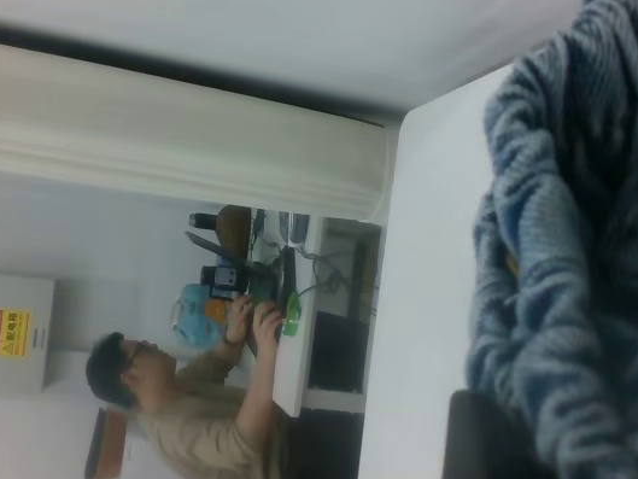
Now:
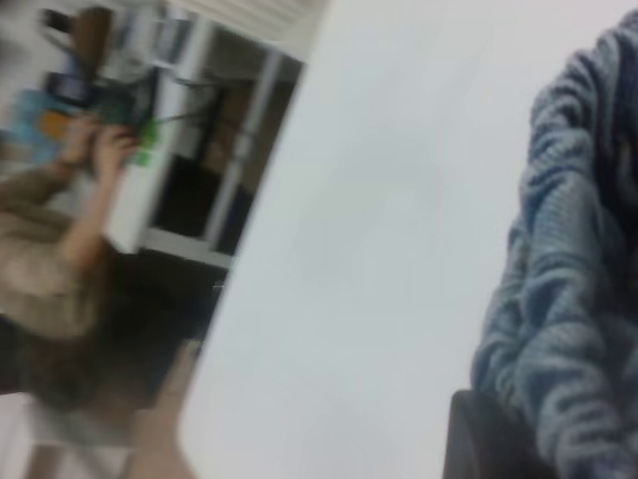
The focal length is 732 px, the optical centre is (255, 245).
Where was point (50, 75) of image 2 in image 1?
[205, 269]
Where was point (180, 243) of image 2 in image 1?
[339, 398]
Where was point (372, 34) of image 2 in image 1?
[421, 213]
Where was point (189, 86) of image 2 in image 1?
[314, 259]
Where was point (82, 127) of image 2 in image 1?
[239, 308]
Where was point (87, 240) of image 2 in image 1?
[260, 409]
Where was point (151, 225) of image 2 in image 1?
[309, 386]
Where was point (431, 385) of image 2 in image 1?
out of view
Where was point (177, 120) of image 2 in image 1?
[311, 289]
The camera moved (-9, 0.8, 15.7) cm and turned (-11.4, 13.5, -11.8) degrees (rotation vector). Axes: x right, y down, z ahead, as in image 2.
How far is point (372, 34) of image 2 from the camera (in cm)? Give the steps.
Match in image 1: (421, 213)
Lens distortion: small
Without the rotation = (421, 213) rotated by (11.4, -13.5, 11.8) degrees = (266, 84)
Parallax in x = 266 - 372 = -106 px
Pixels from centre = 266 - 255 = 11 px
Depth = (focal length · move right - pixels from centre · move ahead) / parallax = (732 · (-9) - 11 · 15.7) / (-106) = (-6588 - 172.7) / (-106) = -6760.7 / (-106) = 63.8 cm
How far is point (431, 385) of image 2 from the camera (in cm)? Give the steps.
Match in image 1: out of view, so can't triangulate
Estimated depth ≈ 45.5 cm
